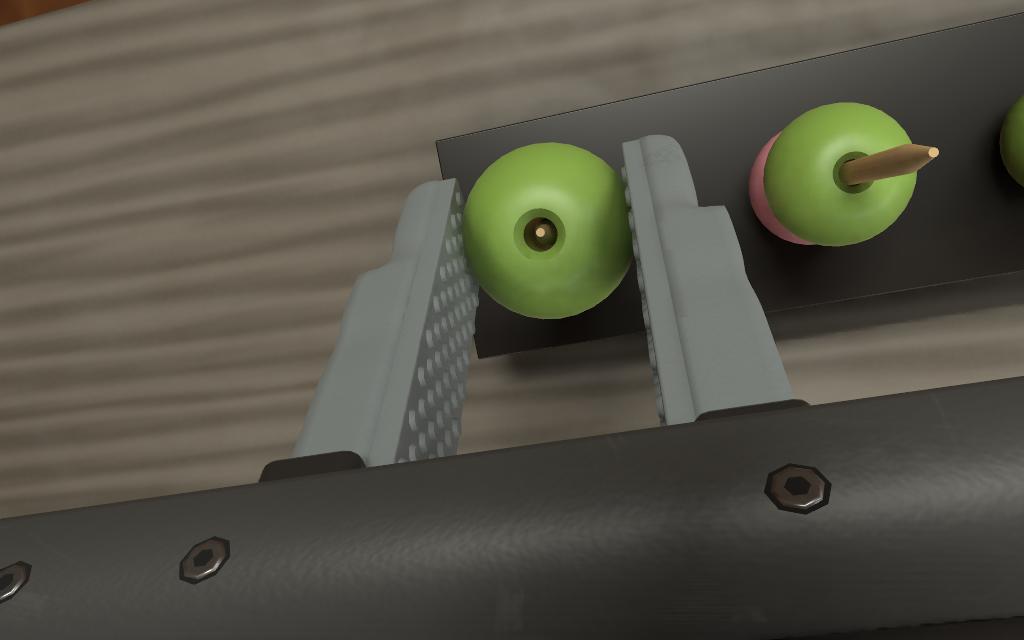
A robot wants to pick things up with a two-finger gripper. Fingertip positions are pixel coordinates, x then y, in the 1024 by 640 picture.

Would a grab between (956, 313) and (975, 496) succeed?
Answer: No

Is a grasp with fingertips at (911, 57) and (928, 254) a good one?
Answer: Yes

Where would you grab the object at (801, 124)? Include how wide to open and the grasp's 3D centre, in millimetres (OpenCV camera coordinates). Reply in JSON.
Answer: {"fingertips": [[797, 279], [952, 41]], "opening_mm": 51, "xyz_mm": [69, -30, 147]}

